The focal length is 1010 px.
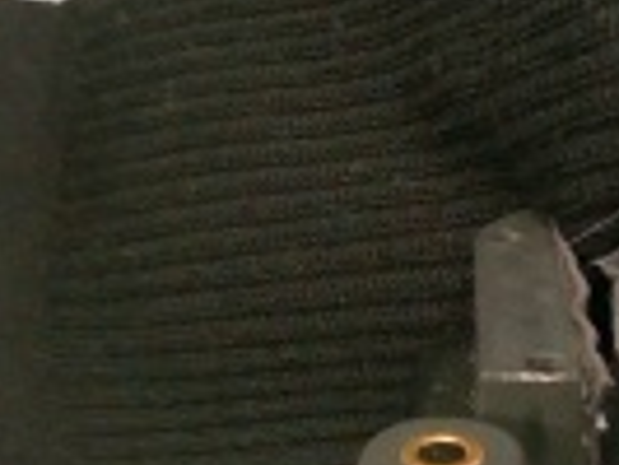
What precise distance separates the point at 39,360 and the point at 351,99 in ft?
0.198

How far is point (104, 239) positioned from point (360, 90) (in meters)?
0.044

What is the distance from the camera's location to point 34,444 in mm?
143

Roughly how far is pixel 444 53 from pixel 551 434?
0.050 meters

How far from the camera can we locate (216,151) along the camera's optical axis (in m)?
0.129

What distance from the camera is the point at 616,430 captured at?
8.6 centimetres

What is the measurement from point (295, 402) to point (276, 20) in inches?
1.85

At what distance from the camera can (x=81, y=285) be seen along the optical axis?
14.5cm

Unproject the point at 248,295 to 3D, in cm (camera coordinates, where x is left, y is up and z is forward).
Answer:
(0.6, -0.7, 12.1)

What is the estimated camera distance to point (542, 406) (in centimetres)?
7.3

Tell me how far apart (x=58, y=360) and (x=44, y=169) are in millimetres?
33

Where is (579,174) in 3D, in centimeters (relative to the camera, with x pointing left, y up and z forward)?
(-2.7, 0.6, 9.8)

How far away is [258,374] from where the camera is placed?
12.0 centimetres

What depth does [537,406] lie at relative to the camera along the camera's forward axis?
2.90 inches

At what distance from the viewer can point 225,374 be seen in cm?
12.3

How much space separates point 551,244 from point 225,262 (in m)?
0.044

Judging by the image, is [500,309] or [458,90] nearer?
[500,309]

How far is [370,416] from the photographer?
11.2cm

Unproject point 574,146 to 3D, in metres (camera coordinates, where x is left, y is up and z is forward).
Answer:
(-0.026, 0.009, 0.098)
